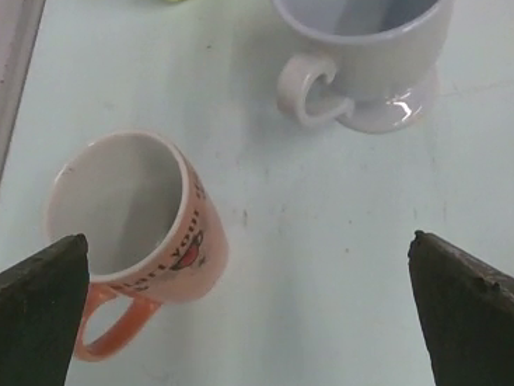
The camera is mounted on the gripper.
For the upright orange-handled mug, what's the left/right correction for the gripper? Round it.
6 cm to the left
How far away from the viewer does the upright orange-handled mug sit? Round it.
27 cm
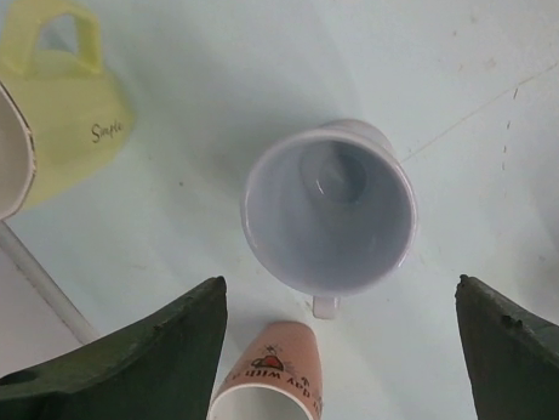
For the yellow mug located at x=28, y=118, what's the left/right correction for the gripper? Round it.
14 cm to the left
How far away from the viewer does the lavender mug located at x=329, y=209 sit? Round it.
30 cm
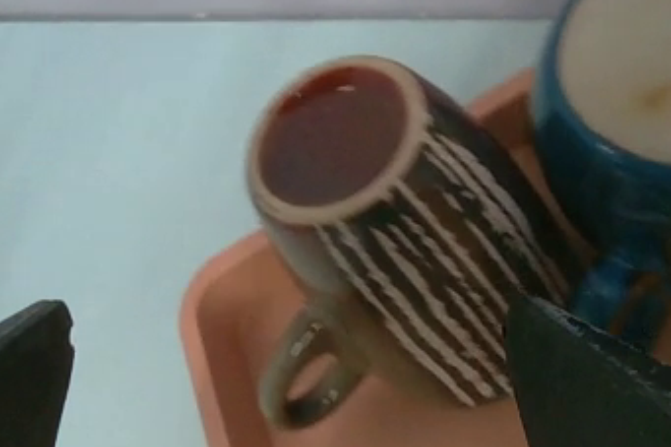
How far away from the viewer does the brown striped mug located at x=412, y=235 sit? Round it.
15 cm
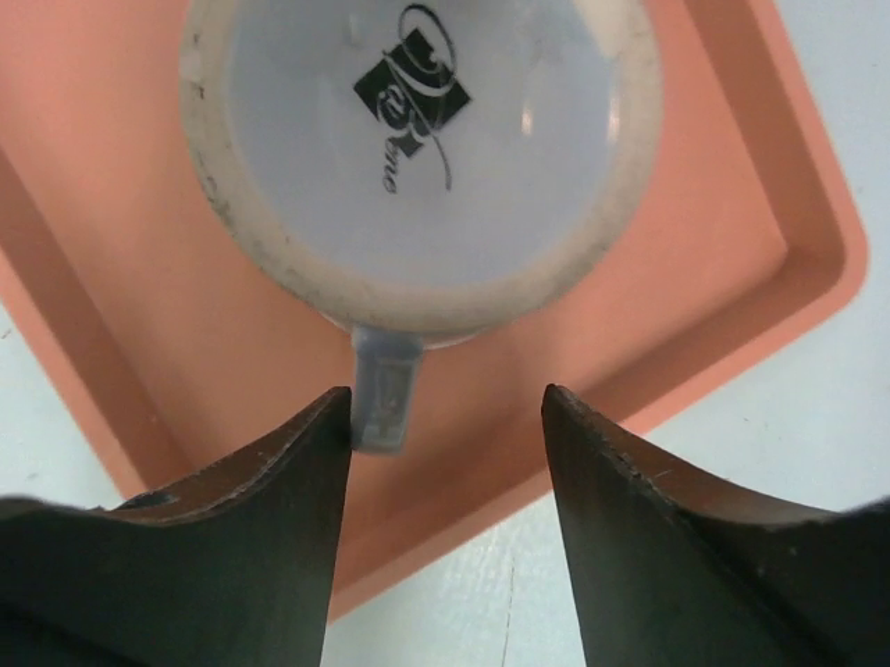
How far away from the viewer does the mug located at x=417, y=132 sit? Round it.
8 cm
